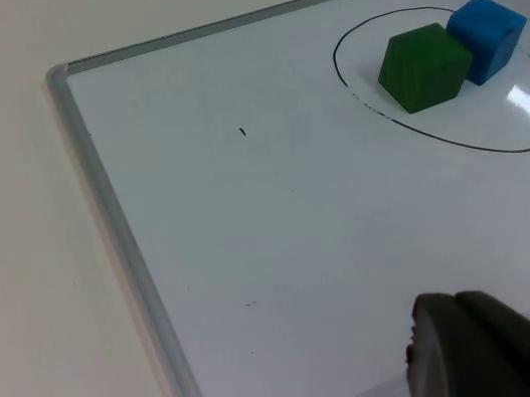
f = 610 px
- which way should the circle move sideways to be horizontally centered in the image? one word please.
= left
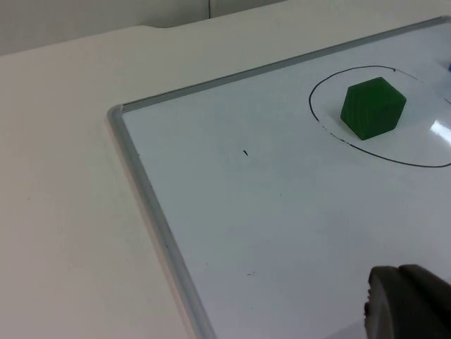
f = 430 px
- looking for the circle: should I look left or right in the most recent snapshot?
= right
